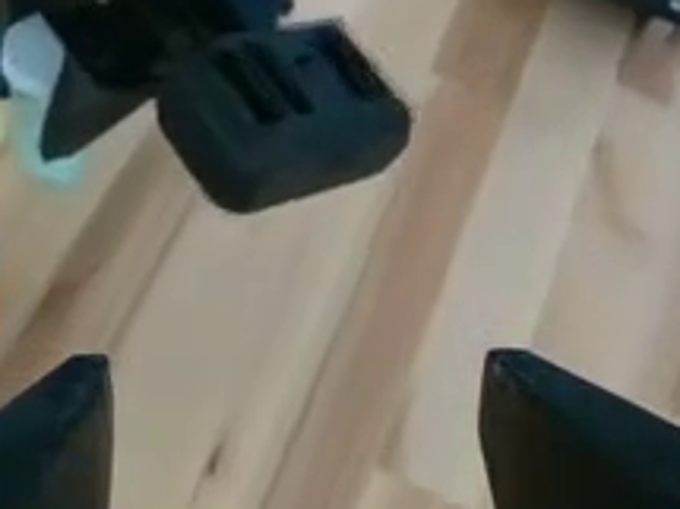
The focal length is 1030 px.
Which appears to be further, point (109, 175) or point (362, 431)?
point (362, 431)

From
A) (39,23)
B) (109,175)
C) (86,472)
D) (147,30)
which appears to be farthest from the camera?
(109,175)

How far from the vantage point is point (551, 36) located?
0.54m

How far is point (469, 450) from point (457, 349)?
0.143 ft

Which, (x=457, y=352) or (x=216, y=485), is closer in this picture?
(x=216, y=485)

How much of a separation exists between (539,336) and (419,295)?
0.06m

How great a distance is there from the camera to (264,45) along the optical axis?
0.22 metres

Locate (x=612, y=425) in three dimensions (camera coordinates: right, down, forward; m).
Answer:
(0.022, 0.014, 0.089)

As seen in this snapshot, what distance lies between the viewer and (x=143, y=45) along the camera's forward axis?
233 mm

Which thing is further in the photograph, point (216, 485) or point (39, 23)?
point (216, 485)

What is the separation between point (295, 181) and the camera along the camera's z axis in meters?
0.22

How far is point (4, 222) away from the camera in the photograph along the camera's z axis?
14.47 inches

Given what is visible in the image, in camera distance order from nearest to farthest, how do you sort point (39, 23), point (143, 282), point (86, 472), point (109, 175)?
point (86, 472) → point (39, 23) → point (109, 175) → point (143, 282)

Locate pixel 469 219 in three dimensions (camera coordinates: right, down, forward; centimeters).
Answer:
(5.7, -1.6, 48.0)

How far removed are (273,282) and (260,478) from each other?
84mm

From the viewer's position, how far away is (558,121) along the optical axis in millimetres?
518

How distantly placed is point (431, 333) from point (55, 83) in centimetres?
22.3

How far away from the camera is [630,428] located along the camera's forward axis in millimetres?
88

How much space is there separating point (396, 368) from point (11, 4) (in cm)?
23.1

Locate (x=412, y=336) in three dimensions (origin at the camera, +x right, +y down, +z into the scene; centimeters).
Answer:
(2.9, 3.5, 44.7)

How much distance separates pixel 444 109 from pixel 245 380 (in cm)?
17.2

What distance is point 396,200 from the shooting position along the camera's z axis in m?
0.47

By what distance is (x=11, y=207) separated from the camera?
1.218ft
